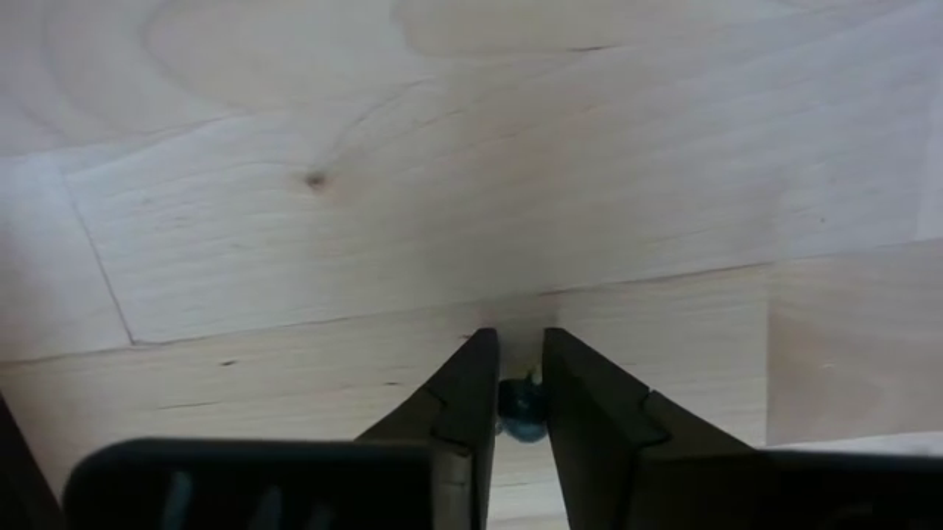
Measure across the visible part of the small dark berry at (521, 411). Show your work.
Real size ≈ 1.3 cm
Edge pixels: (520, 379), (522, 442)
Size in pixels = √((522 − 520)² + (442 − 379)²) = 63 px
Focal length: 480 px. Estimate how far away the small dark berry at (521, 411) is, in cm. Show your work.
Depth = focal length × real size ÷ size in pixels = 480 × 1.3 ÷ 63 = 9.9 cm
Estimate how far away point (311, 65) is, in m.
0.090
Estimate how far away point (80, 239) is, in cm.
10.3
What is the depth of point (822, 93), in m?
0.086
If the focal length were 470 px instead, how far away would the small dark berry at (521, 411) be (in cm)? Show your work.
Depth = focal length × real size ÷ size in pixels = 470 × 1.3 ÷ 63 = 9.7 cm
